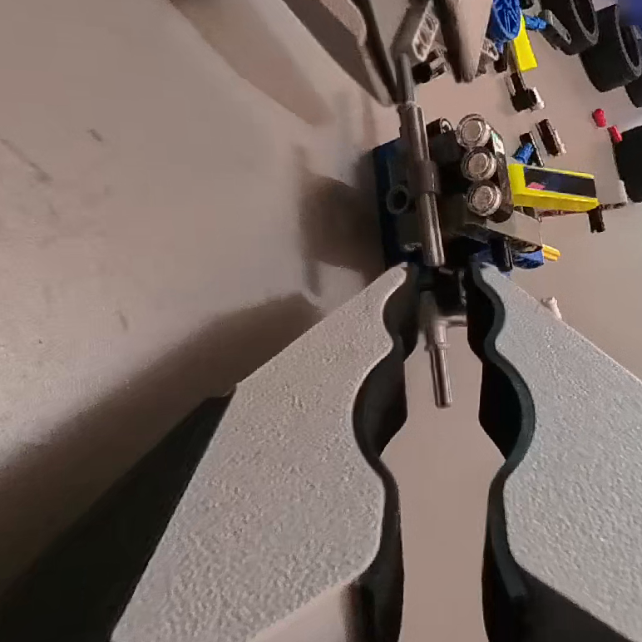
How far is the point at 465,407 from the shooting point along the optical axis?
0.205 meters

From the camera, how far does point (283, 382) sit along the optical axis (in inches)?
3.92

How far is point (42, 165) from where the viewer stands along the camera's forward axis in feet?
0.420

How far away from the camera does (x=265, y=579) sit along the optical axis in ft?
0.234
